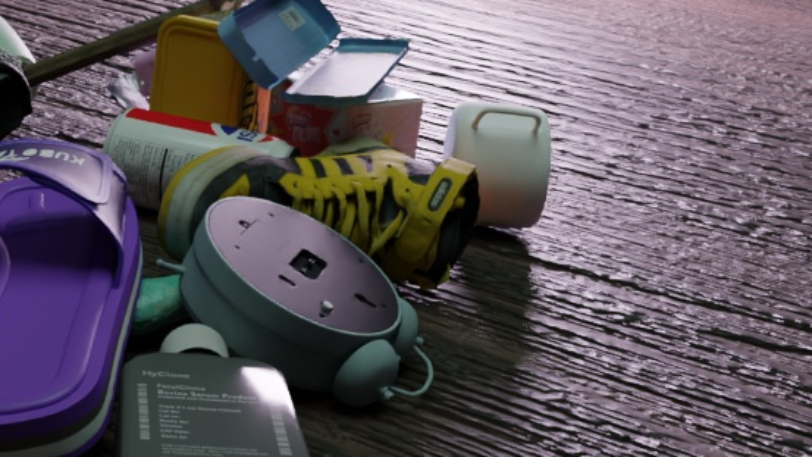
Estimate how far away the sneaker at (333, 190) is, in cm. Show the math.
Opposite edges: (165, 190), (476, 226)
Actual size parallel to the image plane: about 20.2 cm
Apparent size = sqrt((476 - 165)^2 + (226 - 190)^2) = 313 px
Focal length: about 1350 px
Depth = focal length * actual size / apparent size = 1350 * 20.2 / 313 = 87.1 cm
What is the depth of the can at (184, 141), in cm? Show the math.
Opposite edges: (134, 202), (283, 140)
Actual size parallel to the image plane: about 11.5 cm
Apparent size = sqrt((283 - 134)^2 + (202 - 140)^2) = 161 px
Depth = focal length * actual size / apparent size = 1350 * 11.5 / 161 = 96.4 cm
